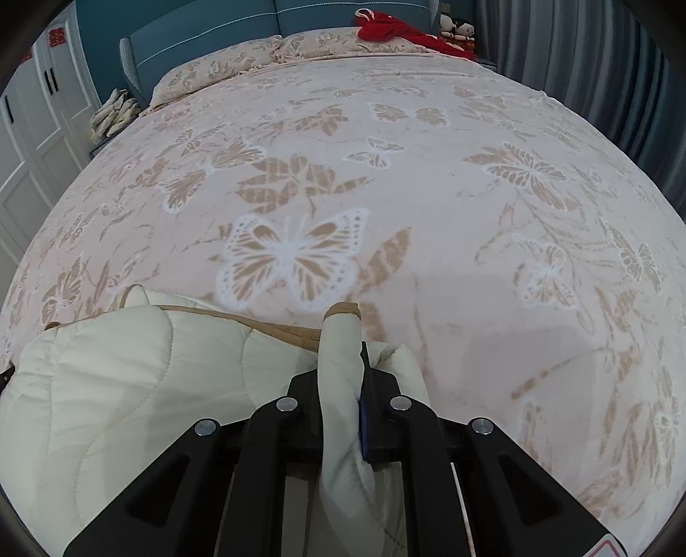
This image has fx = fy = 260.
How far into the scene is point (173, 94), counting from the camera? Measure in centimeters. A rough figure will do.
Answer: Point (173, 94) sits 78 cm from the camera.
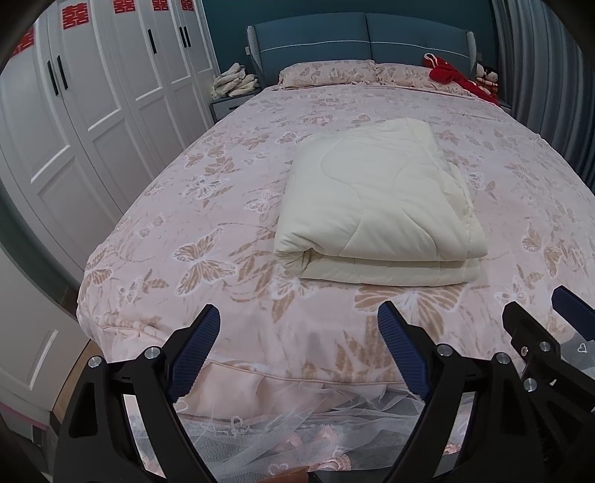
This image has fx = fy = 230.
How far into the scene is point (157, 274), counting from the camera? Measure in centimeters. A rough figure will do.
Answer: Point (157, 274) sits 33 cm from the camera.
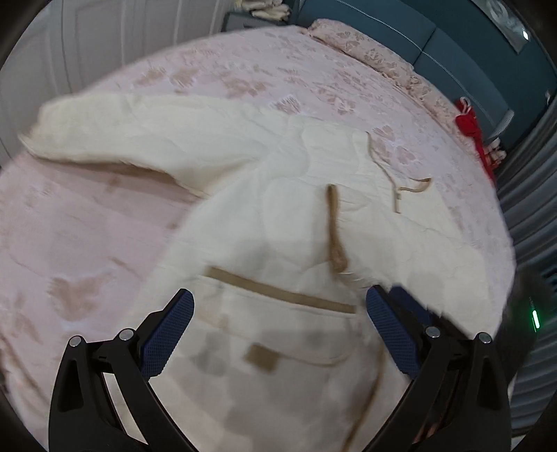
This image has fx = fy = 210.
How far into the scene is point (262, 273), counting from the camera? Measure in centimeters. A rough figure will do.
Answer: Point (262, 273) sits 20 cm from the camera.
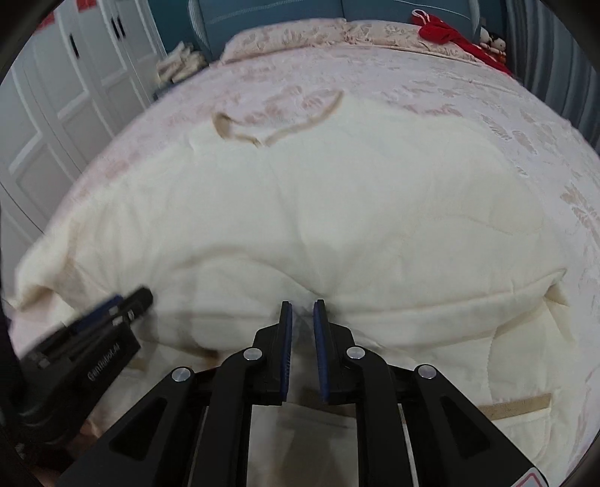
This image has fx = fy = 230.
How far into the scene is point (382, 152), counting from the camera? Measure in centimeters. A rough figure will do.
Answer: Point (382, 152) sits 18 cm from the camera.
